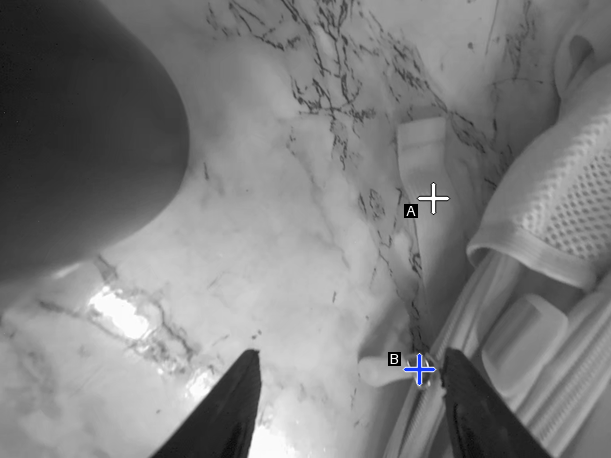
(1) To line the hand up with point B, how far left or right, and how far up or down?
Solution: I'd say 1.3 inches to the right and 1.3 inches down.
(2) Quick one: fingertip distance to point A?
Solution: My estimate: 3.3 inches.
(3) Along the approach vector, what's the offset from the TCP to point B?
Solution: It's 0.8 inches.
